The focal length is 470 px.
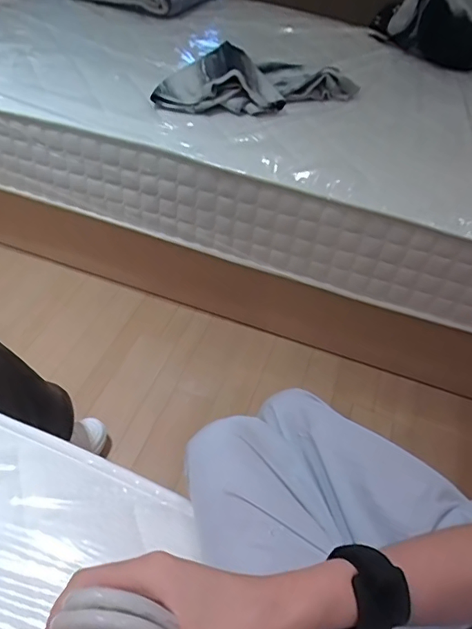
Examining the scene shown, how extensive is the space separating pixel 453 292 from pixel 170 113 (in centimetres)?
75.7

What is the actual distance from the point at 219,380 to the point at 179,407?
13.0 centimetres

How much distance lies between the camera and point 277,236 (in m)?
1.068

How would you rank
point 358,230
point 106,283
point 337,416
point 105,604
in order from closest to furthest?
point 105,604 < point 337,416 < point 358,230 < point 106,283

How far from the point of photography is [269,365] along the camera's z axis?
1313 mm

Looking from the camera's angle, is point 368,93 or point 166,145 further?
point 368,93

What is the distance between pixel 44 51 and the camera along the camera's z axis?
1319mm

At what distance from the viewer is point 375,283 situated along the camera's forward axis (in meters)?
1.056

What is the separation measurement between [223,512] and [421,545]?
0.207 metres

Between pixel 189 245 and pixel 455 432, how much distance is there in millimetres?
812

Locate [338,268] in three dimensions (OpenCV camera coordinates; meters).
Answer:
(0.231, -0.103, 1.062)

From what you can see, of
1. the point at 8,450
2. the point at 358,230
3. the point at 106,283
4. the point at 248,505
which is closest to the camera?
the point at 248,505

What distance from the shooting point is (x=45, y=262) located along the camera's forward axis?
142.1 cm

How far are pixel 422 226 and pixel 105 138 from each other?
2.338ft

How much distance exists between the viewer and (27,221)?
134.5 cm

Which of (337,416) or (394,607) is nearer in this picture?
(394,607)

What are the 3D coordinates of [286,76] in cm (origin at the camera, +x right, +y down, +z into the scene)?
(13.4, -63.5, 125.8)

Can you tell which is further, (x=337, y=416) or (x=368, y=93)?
(x=368, y=93)

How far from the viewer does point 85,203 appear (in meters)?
1.211

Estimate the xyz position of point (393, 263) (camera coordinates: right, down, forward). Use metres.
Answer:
(0.338, -0.110, 1.009)

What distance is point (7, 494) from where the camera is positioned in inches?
19.99

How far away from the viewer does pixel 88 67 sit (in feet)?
4.155

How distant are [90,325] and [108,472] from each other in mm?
872
